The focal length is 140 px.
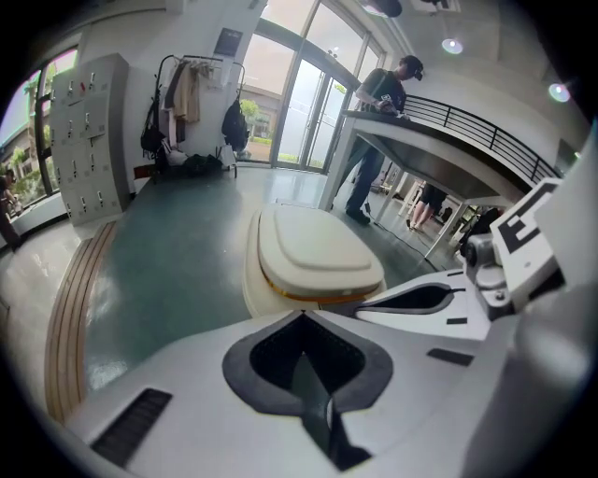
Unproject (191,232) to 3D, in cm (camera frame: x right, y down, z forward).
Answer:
(-67.1, -4.5, 72.5)

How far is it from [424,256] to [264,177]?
7.761 ft

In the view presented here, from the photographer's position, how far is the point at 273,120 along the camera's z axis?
7.108ft

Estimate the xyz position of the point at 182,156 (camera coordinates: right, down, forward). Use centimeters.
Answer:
(-142.6, -100.8, 123.6)

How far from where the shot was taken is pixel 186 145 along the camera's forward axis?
1.382 m

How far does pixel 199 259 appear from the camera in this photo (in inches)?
23.81

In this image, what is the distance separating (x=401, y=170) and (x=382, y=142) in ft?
2.600

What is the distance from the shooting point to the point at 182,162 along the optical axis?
126.4 centimetres

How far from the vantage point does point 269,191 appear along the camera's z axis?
1565 mm

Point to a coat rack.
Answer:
(186, 94)

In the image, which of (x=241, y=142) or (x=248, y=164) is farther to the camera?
(x=248, y=164)

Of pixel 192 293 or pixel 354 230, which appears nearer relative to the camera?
pixel 192 293

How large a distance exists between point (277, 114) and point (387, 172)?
206.11 inches

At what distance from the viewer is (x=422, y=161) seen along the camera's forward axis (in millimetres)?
614

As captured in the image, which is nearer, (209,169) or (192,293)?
(192,293)

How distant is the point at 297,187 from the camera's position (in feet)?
6.576

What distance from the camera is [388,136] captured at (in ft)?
1.384

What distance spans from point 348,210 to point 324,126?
2.617 m
